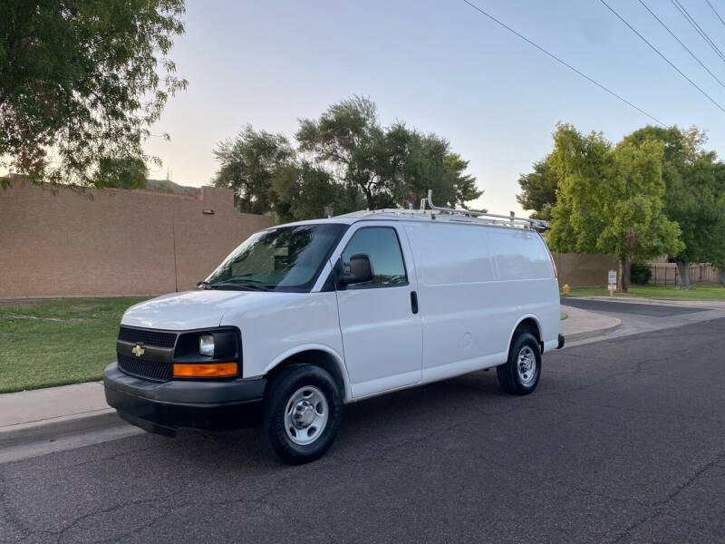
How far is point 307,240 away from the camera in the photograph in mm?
5113

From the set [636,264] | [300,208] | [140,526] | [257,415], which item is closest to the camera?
[140,526]

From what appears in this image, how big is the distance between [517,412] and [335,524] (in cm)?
331

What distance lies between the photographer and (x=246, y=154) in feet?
92.3

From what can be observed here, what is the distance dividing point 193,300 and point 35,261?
14.3m

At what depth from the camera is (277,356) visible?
4.25 metres

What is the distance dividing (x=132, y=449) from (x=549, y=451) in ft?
12.4

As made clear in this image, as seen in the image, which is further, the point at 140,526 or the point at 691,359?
the point at 691,359

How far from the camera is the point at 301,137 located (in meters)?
27.8

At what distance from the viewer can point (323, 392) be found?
179 inches

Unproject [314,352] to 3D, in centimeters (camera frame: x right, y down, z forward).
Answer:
(-41, 69, 459)

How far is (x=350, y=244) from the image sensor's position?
16.3 ft

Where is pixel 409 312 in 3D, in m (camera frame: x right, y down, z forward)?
(0.47, 0.40, 5.32)

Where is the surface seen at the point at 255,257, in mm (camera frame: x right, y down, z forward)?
(-1079, -141, 5344)

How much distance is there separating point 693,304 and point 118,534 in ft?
85.5

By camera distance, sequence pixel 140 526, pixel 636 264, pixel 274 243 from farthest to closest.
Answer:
pixel 636 264 → pixel 274 243 → pixel 140 526

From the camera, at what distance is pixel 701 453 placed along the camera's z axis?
15.5ft

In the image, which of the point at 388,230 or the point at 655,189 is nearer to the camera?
the point at 388,230

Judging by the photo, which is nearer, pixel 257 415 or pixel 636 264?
pixel 257 415

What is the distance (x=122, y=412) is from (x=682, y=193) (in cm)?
3745

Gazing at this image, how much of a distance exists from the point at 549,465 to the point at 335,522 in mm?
1982

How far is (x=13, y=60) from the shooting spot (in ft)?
33.3

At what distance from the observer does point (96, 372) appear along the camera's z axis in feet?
24.1
